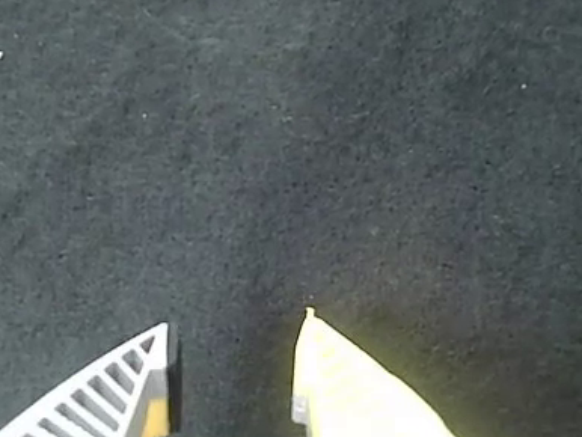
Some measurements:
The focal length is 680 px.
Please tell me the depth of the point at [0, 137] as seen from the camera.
About 15.3 cm

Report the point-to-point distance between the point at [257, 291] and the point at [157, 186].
About 3.2 cm

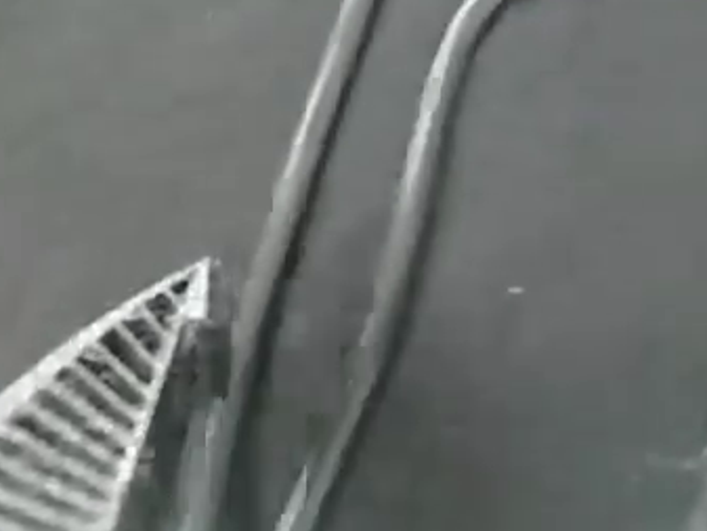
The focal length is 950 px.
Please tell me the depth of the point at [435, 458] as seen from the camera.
About 13.8 cm

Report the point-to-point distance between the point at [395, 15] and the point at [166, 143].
About 4.1 cm

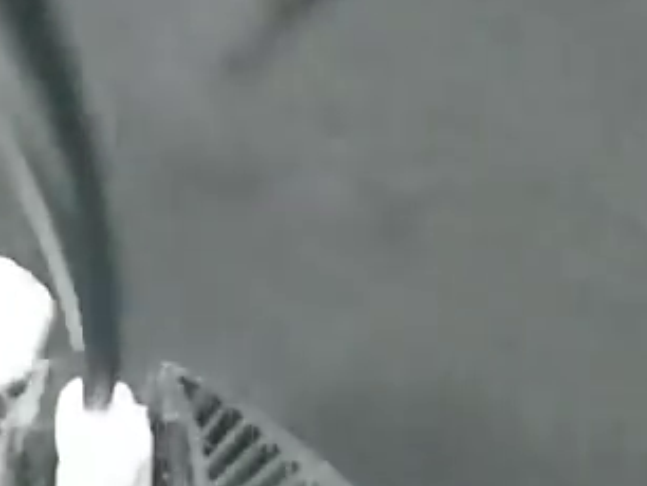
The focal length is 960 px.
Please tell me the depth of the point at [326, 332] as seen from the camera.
About 18.2 cm

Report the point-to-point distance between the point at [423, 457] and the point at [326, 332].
About 2.9 cm

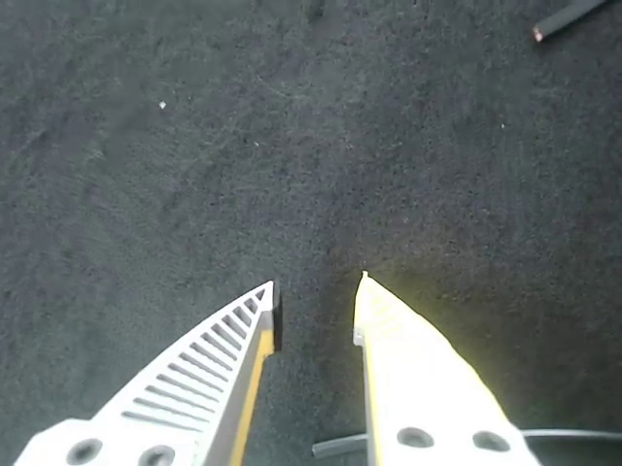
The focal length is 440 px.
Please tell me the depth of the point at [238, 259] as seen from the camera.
About 15.1 cm

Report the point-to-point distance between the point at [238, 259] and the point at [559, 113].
About 11.0 cm

